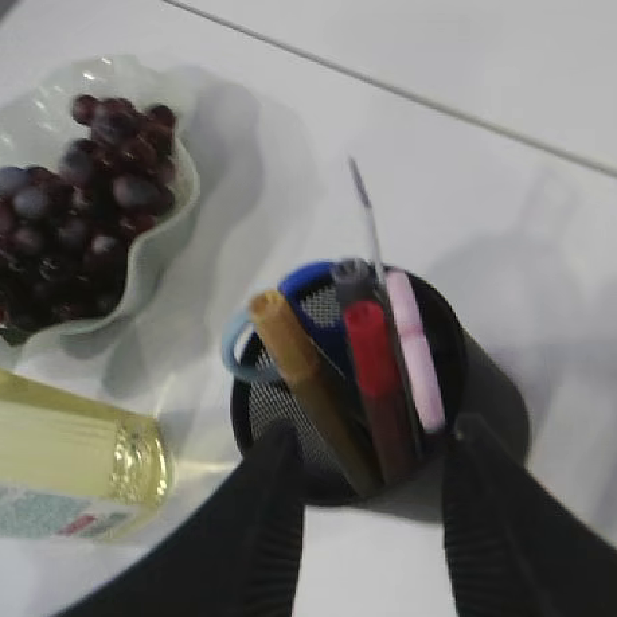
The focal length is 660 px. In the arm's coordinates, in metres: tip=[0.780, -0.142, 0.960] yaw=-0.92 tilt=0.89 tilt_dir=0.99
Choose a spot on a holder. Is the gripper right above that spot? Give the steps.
Holder: at (473, 382)
Going straight down, the gripper lands at: (525, 510)
Error right in the picture ≈ 0.002 m
Error up in the picture ≈ 0.031 m
Picture right, in the arm's axes = (cos(yaw), sin(yaw)) = (cos(-0.92), sin(-0.92)) = (0.606, -0.796)
Picture up, in the arm's axes = (-sin(yaw), cos(yaw)) = (0.796, 0.606)
Move = error right × picture right + error up × picture up = 0.002 × (0.606, -0.796) + 0.031 × (0.796, 0.606) = (0.026, 0.017) m
New position = tip + move = (0.780, -0.142) + (0.026, 0.017) = (0.806, -0.125) m
Length of the move = √(0.026² + 0.017²) = 0.031 m
Lined up (within 0.02 m)? 0.031 ≥ 0.02, so no
